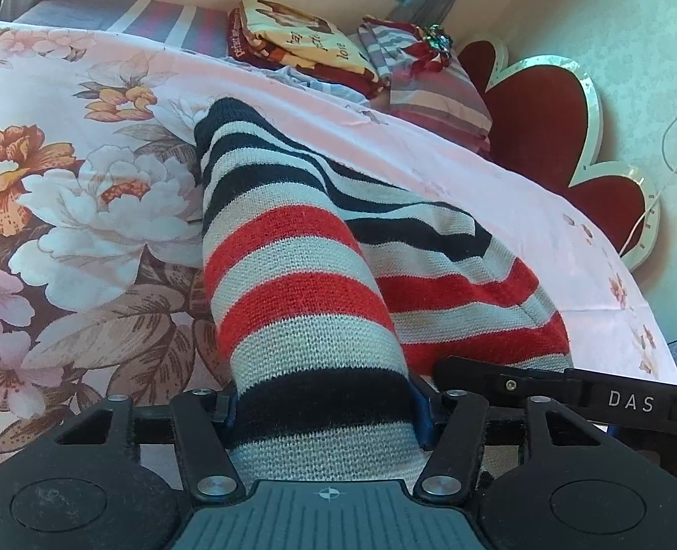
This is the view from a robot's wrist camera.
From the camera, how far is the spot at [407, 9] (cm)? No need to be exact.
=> Maybe 145 cm.
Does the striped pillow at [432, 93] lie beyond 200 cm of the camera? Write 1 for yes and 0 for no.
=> 0
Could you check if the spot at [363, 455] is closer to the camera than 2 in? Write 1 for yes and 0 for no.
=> 0
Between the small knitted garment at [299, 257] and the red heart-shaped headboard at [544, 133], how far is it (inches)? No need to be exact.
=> Roughly 59 in.
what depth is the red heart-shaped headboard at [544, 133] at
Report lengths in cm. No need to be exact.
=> Approximately 126 cm.
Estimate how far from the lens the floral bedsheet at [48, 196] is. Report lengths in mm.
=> 160 mm.
